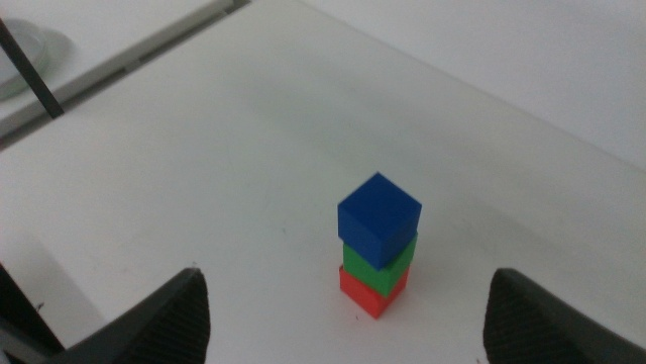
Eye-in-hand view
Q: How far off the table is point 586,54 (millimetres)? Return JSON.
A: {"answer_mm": 116}
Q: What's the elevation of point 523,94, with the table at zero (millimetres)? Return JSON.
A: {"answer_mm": 27}
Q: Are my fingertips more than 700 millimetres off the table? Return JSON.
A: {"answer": false}
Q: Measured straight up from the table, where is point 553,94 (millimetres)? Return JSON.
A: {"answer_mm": 48}
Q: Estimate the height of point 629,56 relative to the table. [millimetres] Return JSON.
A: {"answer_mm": 134}
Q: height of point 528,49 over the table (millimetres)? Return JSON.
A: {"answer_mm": 92}
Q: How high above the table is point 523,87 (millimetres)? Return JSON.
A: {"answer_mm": 38}
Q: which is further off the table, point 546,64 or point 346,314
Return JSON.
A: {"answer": "point 546,64"}
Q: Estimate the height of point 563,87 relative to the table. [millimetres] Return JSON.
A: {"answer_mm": 65}
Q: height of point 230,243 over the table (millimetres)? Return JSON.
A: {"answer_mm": 0}
